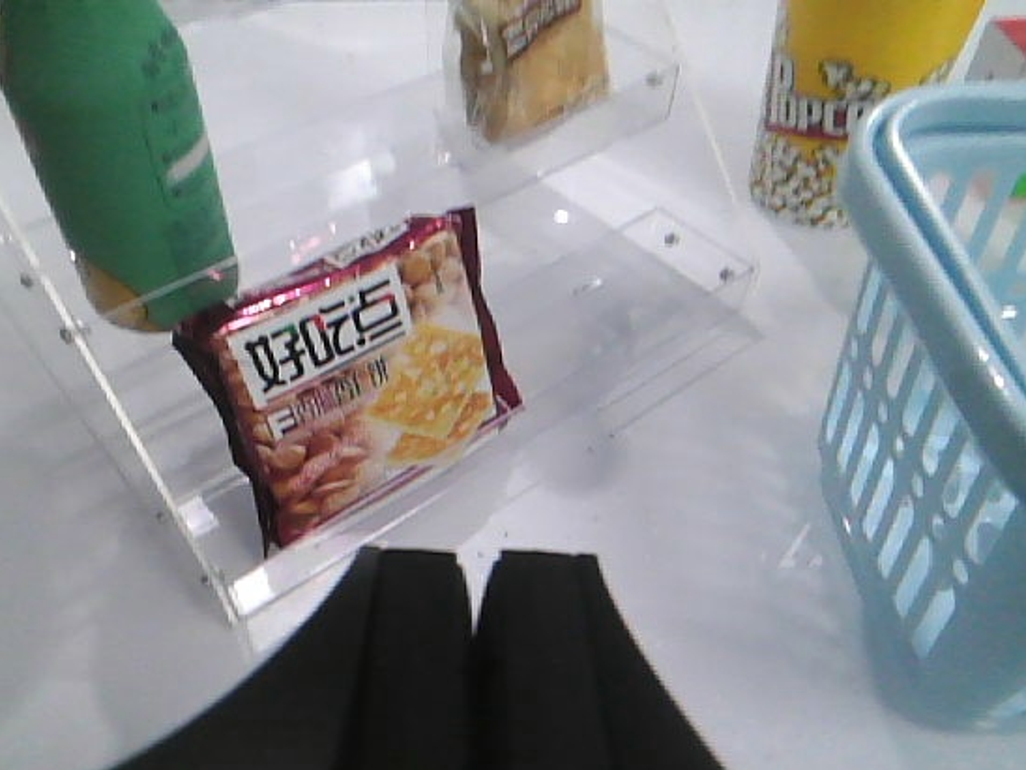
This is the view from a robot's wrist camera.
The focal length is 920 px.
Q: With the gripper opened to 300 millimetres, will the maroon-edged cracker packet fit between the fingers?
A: yes
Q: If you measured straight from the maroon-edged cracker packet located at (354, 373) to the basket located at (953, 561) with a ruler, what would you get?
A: about 242 millimetres
